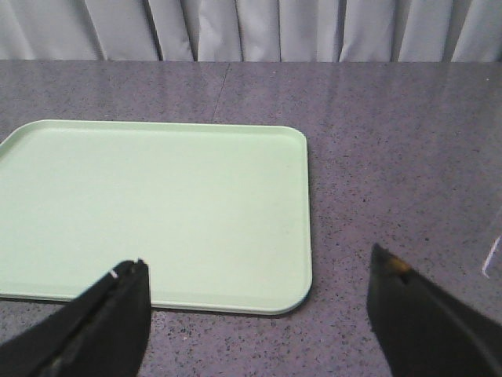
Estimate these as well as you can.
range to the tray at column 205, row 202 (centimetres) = 40.5
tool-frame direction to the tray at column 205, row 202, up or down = down
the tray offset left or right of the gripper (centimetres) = left 5.1
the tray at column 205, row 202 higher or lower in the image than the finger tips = higher
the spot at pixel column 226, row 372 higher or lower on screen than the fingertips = lower
